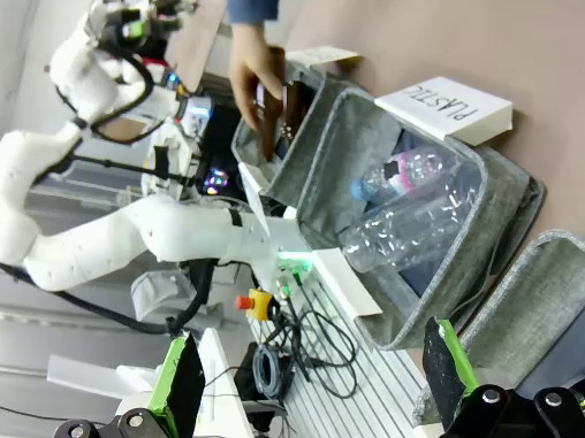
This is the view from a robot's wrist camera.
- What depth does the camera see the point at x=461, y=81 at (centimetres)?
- 49.1cm
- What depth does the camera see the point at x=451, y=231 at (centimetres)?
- 41.2cm
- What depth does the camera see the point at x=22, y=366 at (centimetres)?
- 263.4cm
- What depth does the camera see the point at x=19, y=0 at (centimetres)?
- 326.7cm
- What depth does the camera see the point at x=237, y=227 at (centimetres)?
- 89.9cm
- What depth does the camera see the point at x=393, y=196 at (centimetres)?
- 50.3cm
